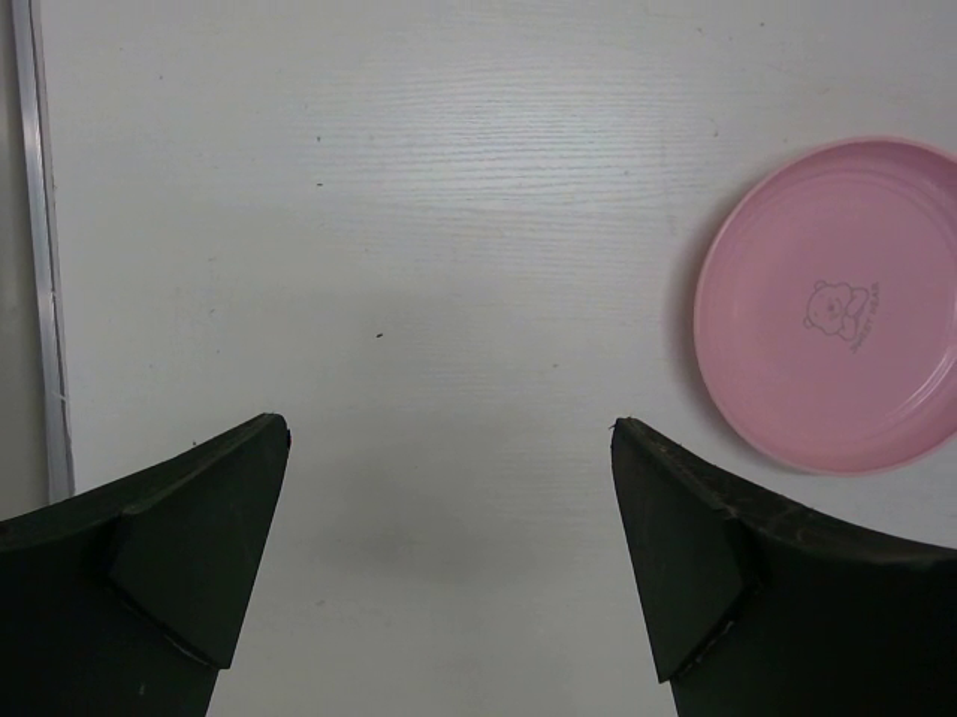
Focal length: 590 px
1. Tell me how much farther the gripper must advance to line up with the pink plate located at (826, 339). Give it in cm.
16.3 centimeters
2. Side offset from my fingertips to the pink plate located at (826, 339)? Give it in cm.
23.0 centimeters right
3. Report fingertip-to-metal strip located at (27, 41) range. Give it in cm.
36.9 centimeters
